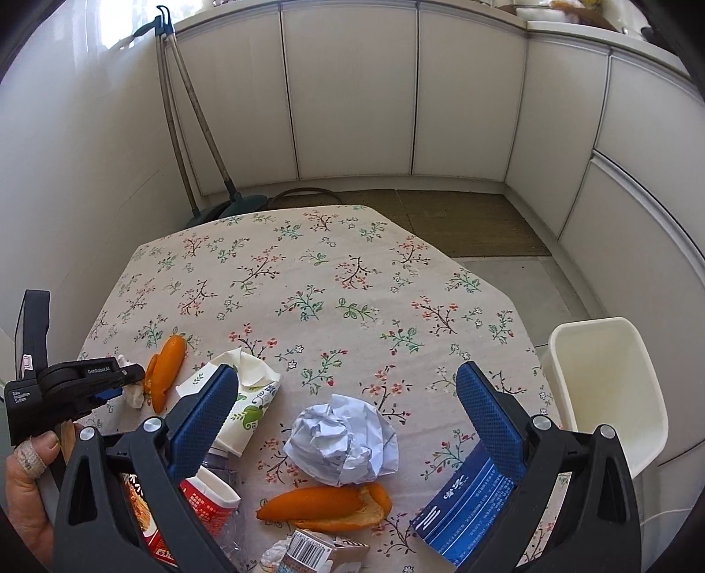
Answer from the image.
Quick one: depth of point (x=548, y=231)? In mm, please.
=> Point (x=548, y=231) sits about 732 mm away.
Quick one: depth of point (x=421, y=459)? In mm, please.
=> Point (x=421, y=459) sits about 189 mm away.
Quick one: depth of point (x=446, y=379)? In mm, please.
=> Point (x=446, y=379) sits about 238 mm away.
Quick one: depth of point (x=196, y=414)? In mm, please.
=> Point (x=196, y=414) sits about 72 mm away.
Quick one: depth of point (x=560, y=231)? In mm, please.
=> Point (x=560, y=231) sits about 642 mm away.
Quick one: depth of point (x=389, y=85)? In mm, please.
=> Point (x=389, y=85) sits about 668 mm away.
